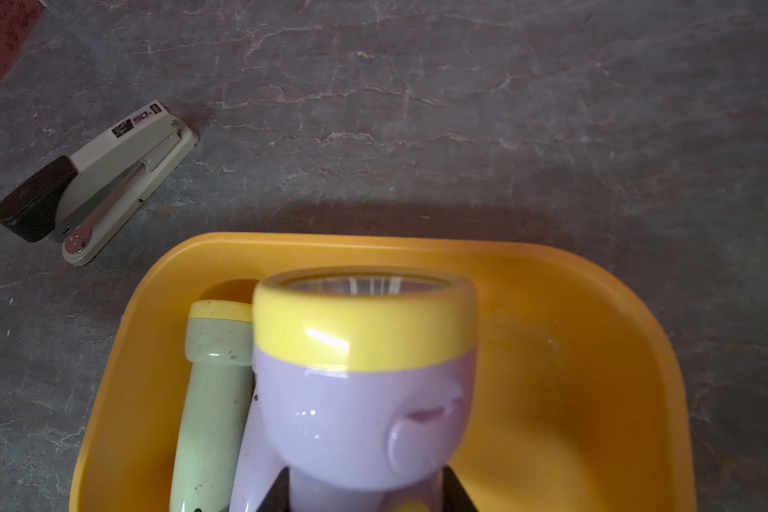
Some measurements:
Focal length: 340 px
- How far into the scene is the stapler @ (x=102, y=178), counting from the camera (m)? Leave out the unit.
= 0.270
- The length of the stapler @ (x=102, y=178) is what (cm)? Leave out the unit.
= 14.1
